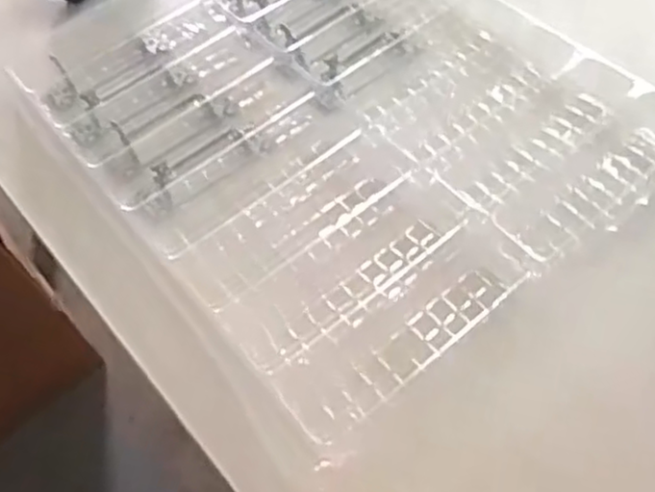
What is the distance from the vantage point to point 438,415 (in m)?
0.407

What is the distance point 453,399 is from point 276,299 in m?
0.126

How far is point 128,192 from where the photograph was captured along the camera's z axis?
0.520 meters

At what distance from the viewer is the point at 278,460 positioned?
399 mm

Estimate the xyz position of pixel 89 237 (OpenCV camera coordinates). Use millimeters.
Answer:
(-160, -7, 491)

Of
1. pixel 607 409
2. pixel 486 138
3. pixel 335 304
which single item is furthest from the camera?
pixel 486 138

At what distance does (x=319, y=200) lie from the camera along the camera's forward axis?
19.55 inches

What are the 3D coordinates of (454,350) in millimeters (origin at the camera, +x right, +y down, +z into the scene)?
(76, 62, 429)

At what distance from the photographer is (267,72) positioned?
566 mm

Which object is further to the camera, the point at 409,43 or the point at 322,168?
the point at 409,43

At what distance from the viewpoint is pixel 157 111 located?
56.2 centimetres

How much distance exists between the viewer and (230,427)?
417 millimetres

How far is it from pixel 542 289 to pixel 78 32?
430 mm

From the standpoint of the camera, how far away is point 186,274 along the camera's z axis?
470mm

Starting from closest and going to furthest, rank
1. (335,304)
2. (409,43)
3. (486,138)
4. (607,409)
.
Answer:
(607,409) < (335,304) < (486,138) < (409,43)

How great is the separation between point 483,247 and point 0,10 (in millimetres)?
496

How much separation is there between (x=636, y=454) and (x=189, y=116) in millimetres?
378

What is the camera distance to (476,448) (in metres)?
0.399

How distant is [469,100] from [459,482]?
0.273 m

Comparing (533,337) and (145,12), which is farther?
(145,12)

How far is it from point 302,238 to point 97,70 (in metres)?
0.248

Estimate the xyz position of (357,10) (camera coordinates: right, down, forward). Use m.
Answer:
(0.025, -0.198, 0.588)

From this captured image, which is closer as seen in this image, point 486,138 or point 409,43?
point 486,138
